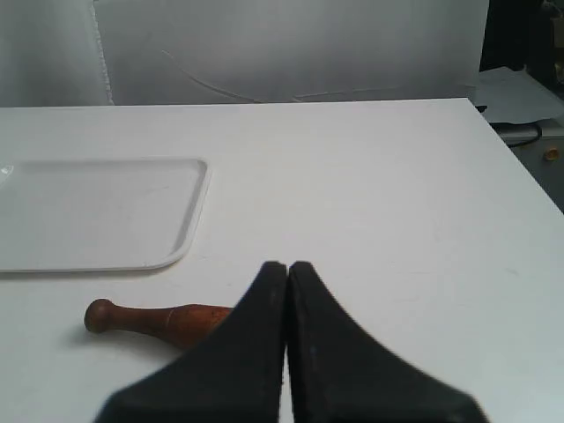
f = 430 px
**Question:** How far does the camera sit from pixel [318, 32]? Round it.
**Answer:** Close to 72 centimetres.

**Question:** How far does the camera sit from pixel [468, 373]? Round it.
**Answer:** Close to 29 centimetres.

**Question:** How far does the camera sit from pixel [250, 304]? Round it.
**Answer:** Close to 9 centimetres.

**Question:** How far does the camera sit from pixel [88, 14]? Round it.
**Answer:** Close to 71 centimetres.

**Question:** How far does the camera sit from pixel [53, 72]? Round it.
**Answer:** Close to 75 centimetres.

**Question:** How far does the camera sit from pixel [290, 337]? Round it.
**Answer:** Close to 10 centimetres.

